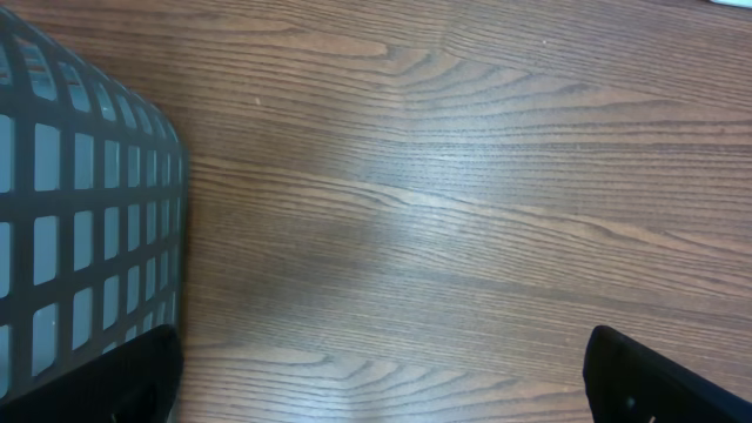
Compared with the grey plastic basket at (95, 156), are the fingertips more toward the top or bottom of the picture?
bottom
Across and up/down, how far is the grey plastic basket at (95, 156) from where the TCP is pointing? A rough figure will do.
13 centimeters left, 2 centimeters up
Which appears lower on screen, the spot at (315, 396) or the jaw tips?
the spot at (315, 396)
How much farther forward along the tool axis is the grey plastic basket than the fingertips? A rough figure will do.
10 centimeters
